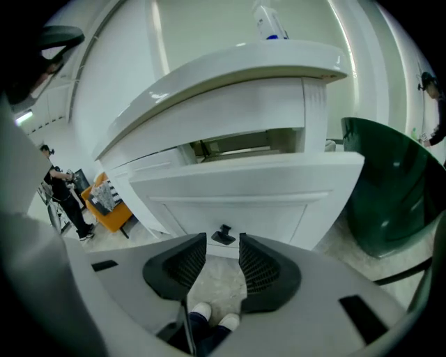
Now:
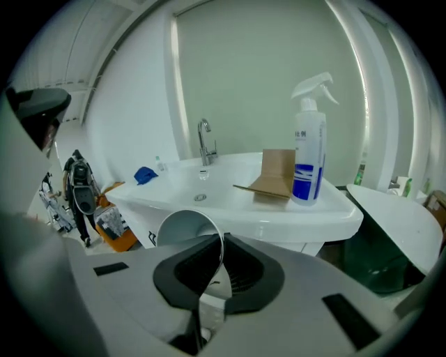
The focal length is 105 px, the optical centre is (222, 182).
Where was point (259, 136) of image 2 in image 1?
hidden
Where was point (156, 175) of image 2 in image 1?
hidden
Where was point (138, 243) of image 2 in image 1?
[133, 219]
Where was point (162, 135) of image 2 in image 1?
hidden
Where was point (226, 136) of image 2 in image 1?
hidden
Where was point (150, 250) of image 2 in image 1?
on the gripper
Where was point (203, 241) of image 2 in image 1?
on the gripper
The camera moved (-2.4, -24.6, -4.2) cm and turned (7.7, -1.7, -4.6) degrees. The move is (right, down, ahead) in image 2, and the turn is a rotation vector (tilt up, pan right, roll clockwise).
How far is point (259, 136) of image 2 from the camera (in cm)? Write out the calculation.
In image 1: hidden, so can't triangulate
Depth ~ 69.5 cm
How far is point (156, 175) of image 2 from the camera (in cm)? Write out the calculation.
In image 1: hidden, so can't triangulate
Depth ~ 66.9 cm
